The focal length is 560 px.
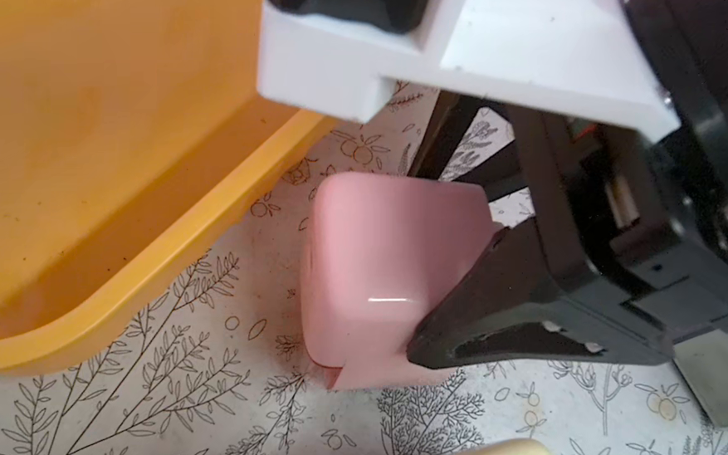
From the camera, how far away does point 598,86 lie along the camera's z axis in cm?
12.7

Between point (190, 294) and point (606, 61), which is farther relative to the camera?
point (190, 294)

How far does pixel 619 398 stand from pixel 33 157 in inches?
11.49

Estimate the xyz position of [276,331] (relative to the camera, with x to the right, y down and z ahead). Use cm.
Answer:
(-3.9, 4.4, 24.3)

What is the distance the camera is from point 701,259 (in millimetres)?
123

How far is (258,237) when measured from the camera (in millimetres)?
259

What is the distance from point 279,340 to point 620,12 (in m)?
0.172

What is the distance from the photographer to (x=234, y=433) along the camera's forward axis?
22.2 cm

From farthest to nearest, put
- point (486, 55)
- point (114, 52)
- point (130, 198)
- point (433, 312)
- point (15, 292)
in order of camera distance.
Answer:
point (114, 52) > point (130, 198) > point (15, 292) > point (433, 312) > point (486, 55)

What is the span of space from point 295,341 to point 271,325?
1.2 centimetres

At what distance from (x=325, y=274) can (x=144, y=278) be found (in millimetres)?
56

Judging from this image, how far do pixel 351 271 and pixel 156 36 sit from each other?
17.6 centimetres

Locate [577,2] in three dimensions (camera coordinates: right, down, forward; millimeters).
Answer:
(50, -49, 135)

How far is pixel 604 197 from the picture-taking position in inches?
5.64

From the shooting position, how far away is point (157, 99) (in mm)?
275

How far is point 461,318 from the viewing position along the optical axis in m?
0.172

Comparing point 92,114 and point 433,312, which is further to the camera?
point 92,114

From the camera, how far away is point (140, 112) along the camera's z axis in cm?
27.0

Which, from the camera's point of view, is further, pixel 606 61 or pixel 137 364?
pixel 137 364

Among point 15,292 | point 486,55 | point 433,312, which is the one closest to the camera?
point 486,55

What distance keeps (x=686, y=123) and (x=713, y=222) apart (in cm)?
2.3

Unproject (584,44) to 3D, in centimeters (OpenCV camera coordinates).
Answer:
(5.1, -3.9, 13.2)

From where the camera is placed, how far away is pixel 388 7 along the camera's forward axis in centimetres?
11.1
